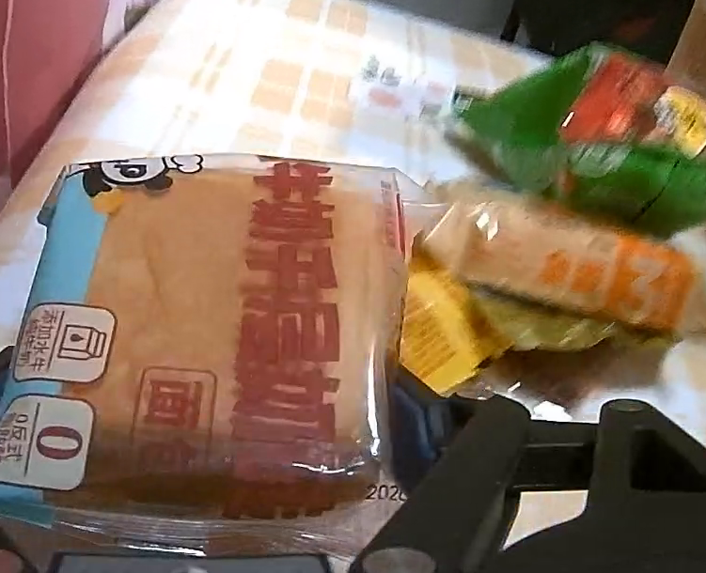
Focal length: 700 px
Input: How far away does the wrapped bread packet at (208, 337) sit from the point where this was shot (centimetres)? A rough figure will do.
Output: Approximately 12 centimetres
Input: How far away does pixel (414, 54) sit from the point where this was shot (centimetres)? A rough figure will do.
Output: Approximately 41 centimetres
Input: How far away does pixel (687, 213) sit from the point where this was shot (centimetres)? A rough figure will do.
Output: Approximately 27 centimetres
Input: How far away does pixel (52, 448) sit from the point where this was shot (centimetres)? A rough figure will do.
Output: Approximately 11 centimetres
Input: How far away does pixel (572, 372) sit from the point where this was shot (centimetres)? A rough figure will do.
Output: Approximately 26 centimetres
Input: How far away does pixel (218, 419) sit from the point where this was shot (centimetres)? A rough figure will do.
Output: Approximately 11 centimetres
